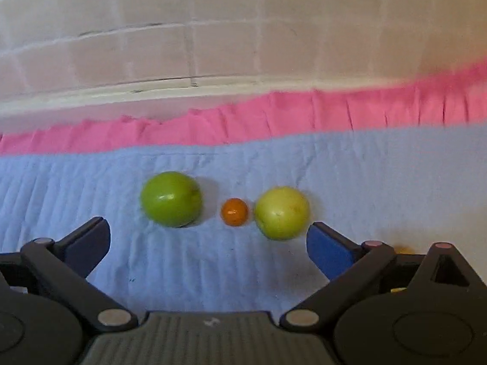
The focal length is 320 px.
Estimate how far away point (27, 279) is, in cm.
7.2
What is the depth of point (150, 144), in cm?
33.7
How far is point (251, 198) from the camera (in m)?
0.291
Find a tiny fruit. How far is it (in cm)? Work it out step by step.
Position in the image: (235, 211)
Edges: (220, 212), (248, 212)
Span in pixels = 248 − 220 = 28 px
Real span ≈ 2.4 cm
Distance = focal length × real span ÷ span in pixels = 320 × 2.4 ÷ 28 = 27.4 cm
